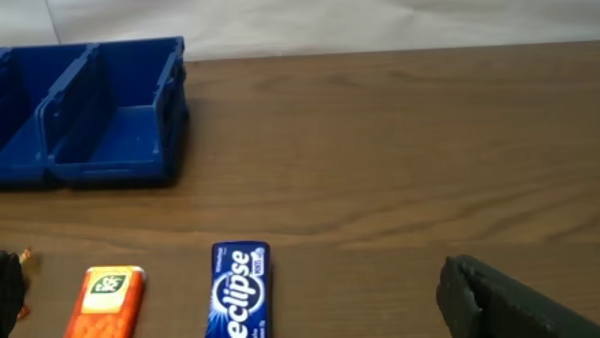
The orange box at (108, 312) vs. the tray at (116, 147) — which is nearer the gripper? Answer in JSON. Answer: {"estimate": "orange box"}
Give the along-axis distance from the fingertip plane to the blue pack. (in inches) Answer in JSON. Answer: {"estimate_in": 4.0}
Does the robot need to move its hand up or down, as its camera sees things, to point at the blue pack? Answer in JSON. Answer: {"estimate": "down"}
